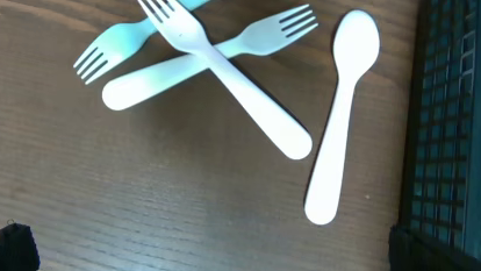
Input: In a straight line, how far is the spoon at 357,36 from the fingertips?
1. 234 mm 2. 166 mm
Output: 1
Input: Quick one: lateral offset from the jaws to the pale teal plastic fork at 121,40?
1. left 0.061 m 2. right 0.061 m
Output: 1
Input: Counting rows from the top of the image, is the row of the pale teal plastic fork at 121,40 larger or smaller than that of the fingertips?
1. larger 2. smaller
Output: 2
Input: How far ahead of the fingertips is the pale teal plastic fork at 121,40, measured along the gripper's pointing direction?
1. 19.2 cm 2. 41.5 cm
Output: 1
